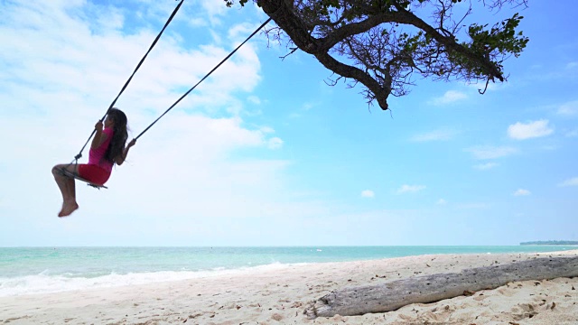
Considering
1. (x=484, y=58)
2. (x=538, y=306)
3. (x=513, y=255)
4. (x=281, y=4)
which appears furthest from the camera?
(x=513, y=255)

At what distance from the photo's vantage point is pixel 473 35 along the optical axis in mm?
6082

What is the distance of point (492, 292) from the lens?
13.9 feet

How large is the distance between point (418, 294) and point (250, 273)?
6.47 m

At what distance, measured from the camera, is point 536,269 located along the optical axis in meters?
4.74

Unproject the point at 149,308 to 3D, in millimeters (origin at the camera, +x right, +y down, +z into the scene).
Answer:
(-2052, 2145, 6086)

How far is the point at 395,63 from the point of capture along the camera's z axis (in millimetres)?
6484

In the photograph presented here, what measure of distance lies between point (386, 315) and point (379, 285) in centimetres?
45

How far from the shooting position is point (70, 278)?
1318cm

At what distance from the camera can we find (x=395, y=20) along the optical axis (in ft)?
16.3

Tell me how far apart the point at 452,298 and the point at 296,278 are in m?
4.00

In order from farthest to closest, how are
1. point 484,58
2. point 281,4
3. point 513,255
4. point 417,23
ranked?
point 513,255
point 484,58
point 417,23
point 281,4

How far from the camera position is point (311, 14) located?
5.74 metres

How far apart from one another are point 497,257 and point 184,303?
254 inches

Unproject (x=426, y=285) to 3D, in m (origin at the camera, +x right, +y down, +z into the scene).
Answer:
(1.43, 1.28, 4.30)

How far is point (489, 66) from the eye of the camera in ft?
19.9

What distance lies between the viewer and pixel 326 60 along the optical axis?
4.86 meters

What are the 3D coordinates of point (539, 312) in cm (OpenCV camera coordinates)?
(205, 123, 338)

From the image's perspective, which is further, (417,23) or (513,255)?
(513,255)

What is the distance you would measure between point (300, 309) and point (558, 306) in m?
2.48

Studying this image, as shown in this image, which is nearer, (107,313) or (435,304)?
(435,304)

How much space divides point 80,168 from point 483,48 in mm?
5638
